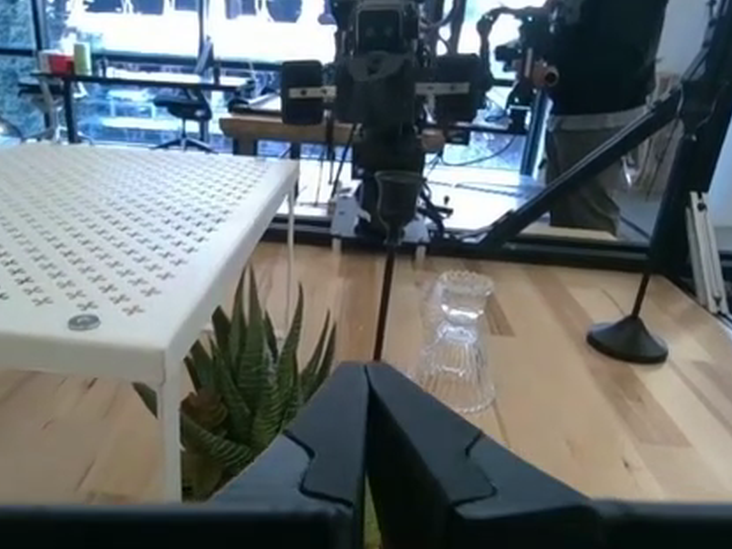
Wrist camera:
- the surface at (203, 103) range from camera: 3804 millimeters
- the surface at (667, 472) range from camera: 413 millimeters
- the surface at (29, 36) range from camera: 3685 millimeters
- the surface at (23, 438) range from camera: 379 millimeters
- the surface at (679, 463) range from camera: 423 millimeters
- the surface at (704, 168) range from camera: 749 millimeters
